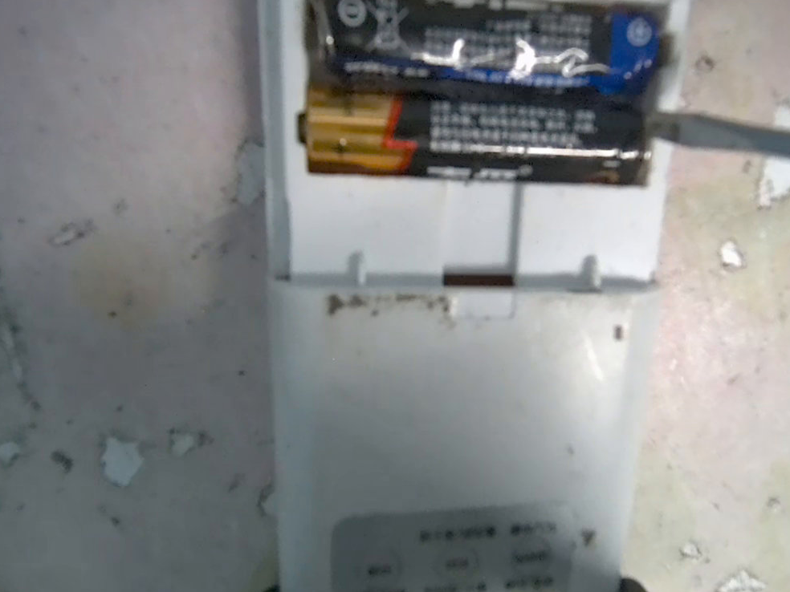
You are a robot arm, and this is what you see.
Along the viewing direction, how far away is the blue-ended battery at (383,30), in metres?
0.063
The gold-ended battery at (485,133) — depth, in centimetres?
6.6
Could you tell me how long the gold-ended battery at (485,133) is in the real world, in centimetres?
4.4
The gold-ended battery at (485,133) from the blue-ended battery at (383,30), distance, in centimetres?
1.6
